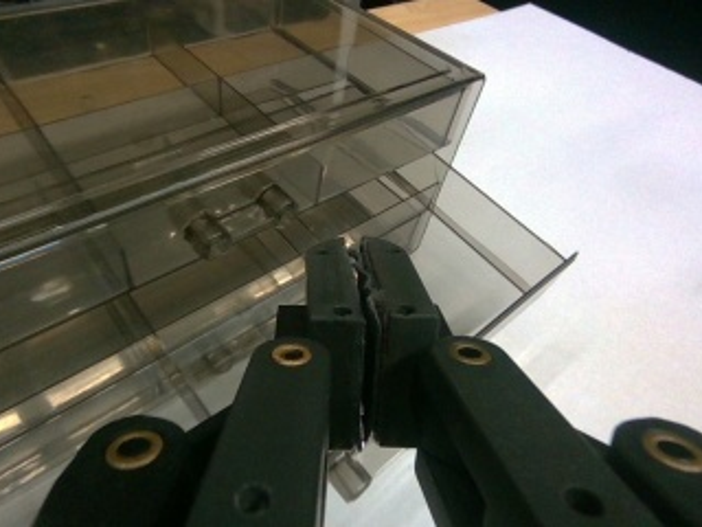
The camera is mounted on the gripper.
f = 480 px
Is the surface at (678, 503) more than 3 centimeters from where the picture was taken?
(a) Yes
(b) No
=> a
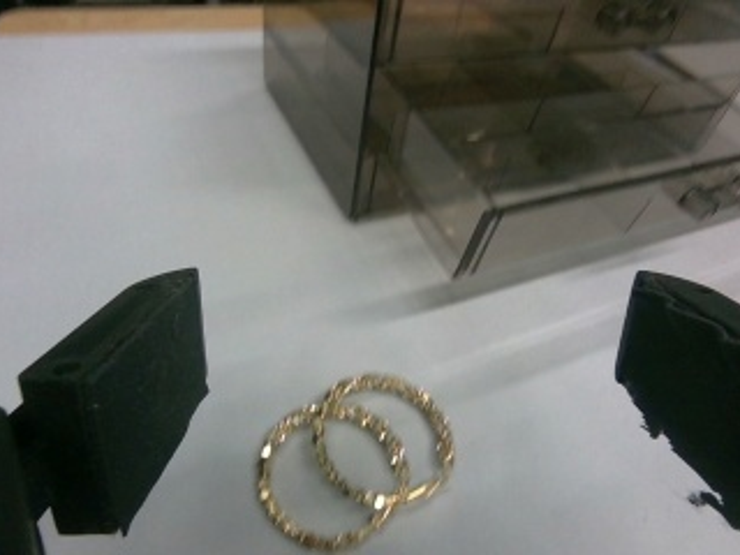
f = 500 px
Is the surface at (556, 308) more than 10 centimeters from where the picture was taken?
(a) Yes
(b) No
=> a
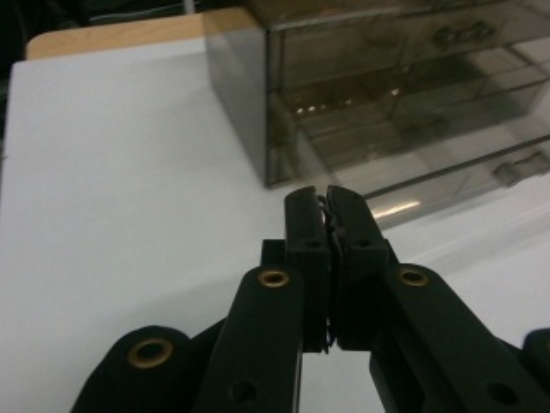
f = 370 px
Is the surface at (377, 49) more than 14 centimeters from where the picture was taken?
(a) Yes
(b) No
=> a
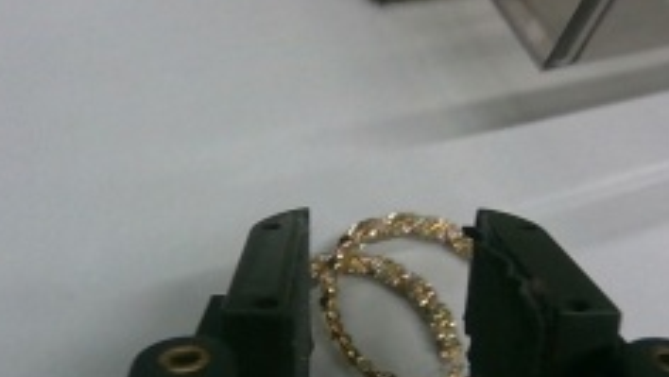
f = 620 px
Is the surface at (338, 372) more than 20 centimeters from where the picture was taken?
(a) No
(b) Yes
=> a
